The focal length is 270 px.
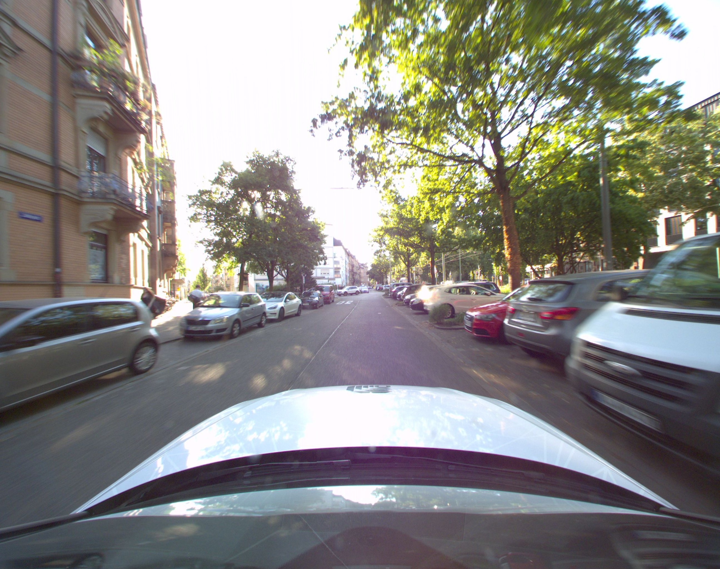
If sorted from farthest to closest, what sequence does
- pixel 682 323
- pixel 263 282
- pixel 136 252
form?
pixel 263 282
pixel 136 252
pixel 682 323

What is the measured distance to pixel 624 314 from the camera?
2534 millimetres

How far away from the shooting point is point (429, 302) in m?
11.8

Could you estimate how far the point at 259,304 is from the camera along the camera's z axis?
35.7 ft

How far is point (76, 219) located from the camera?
9066 millimetres

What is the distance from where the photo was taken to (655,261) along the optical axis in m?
2.99

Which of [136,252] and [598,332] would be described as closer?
[598,332]

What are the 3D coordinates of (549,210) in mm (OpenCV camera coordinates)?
(9318, -3595, 13597)

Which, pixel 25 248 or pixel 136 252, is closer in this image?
pixel 25 248

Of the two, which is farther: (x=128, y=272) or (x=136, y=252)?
(x=136, y=252)

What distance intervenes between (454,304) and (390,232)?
8899 millimetres

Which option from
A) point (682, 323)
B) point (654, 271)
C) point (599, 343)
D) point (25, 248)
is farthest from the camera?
point (25, 248)

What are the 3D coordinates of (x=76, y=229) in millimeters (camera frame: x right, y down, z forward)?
(-9688, -1780, 9054)

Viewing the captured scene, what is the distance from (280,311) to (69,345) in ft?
30.5

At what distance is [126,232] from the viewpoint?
11.1 metres

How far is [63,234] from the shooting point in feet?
28.0

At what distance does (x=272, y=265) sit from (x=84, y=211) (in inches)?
901

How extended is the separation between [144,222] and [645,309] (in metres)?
15.2

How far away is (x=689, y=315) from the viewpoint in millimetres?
2054

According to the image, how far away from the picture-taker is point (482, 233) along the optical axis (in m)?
17.6

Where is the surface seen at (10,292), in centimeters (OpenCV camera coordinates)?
(-962, 25, 731)

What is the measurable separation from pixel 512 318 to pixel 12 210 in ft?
42.5

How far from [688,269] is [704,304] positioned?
0.61m
